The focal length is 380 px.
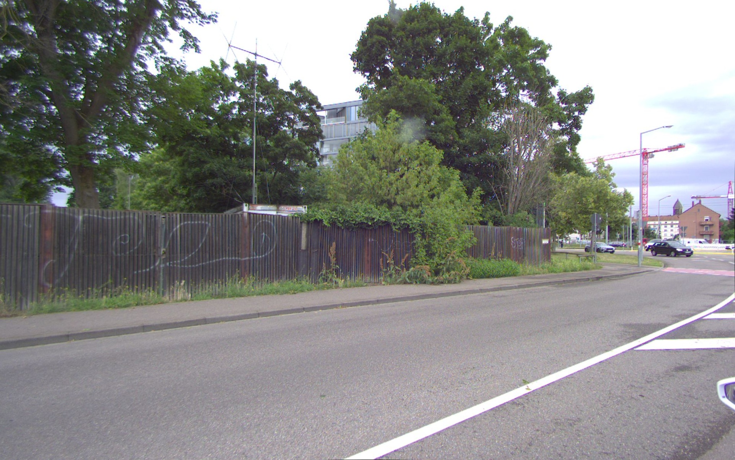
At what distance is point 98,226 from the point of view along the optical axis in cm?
800

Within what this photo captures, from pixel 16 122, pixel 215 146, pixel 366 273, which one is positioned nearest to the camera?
pixel 366 273

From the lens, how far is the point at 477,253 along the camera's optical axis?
15.7m

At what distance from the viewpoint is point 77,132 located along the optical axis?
543 inches

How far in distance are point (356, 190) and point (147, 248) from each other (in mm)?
10120

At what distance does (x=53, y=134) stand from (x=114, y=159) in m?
4.88

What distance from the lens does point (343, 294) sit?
31.0 ft

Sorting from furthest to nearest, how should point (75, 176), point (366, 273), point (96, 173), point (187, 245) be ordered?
point (96, 173)
point (75, 176)
point (366, 273)
point (187, 245)

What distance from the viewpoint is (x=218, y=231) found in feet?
31.2

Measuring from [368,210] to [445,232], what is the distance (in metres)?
3.34

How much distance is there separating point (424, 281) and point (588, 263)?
1279 cm

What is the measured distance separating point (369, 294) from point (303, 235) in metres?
2.84

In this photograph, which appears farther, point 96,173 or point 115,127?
point 96,173

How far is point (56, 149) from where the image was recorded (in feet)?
49.6

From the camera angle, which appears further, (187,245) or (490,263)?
(490,263)

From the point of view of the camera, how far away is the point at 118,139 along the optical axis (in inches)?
531

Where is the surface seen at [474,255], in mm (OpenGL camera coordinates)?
(4316, -882, -15548)

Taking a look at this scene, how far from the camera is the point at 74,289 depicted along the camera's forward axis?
7825 mm

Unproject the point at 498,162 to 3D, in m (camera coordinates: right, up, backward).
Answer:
(6.55, 3.45, -19.24)

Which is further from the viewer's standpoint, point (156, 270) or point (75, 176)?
point (75, 176)

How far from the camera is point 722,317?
291 inches

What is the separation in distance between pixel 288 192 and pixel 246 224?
2281cm

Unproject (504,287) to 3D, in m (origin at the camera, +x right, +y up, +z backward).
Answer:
(4.27, -1.67, -12.01)
